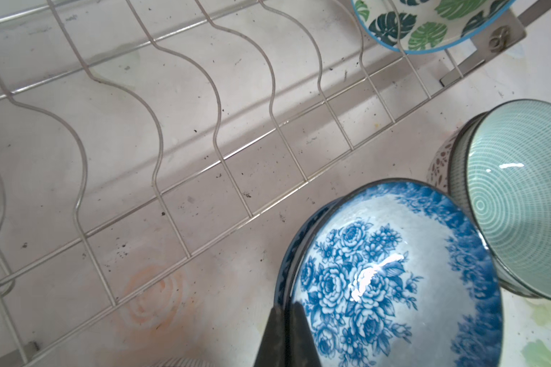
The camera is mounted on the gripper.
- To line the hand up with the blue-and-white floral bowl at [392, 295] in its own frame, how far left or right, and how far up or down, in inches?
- Right by 2.3 inches / down by 0.8 inches
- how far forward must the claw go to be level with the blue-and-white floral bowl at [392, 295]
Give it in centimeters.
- 2.9 centimeters
